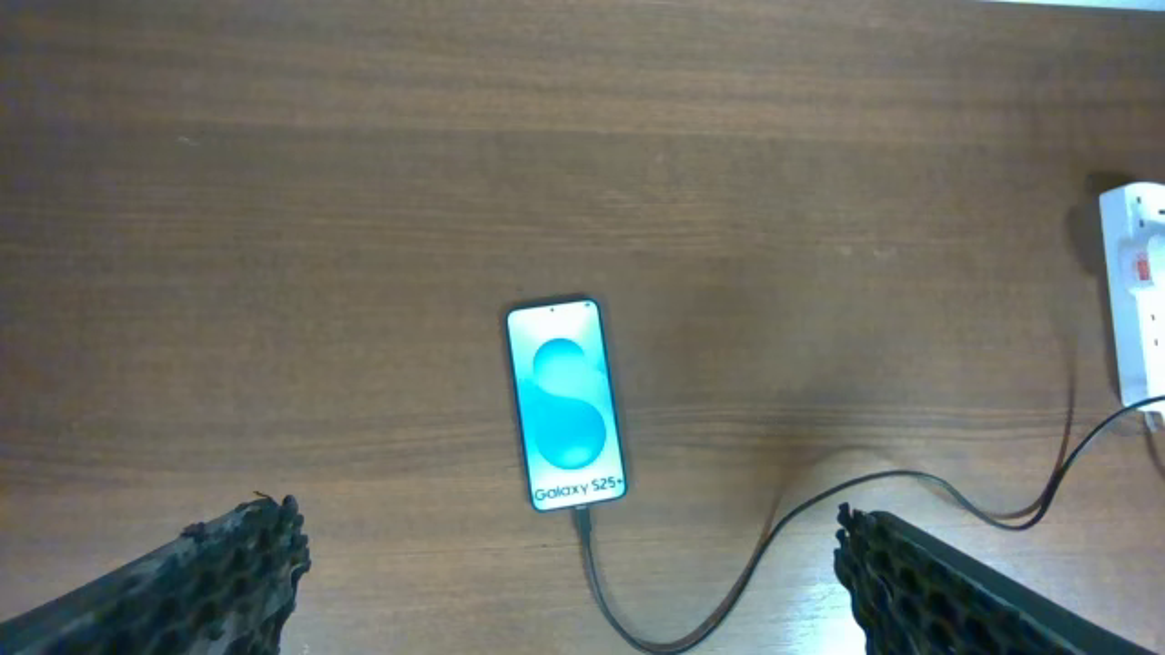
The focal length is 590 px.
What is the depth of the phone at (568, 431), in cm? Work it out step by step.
Real span ≈ 15.8 cm
Edges: (549, 303), (580, 504)
Span in pixels = √((580 − 549)² + (504 − 303)²) = 203 px
Depth = focal length × real span ÷ span in pixels = 590 × 15.8 ÷ 203 = 45.9 cm
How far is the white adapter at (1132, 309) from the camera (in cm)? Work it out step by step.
Real span ≈ 20.0 cm
Edges: (1132, 184), (1132, 403)
Span in pixels = 403 − 184 = 219 px
Depth = focal length × real span ÷ span in pixels = 590 × 20.0 ÷ 219 = 53.9 cm
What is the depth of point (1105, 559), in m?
0.517
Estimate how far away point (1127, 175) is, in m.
0.568
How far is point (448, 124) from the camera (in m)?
0.486
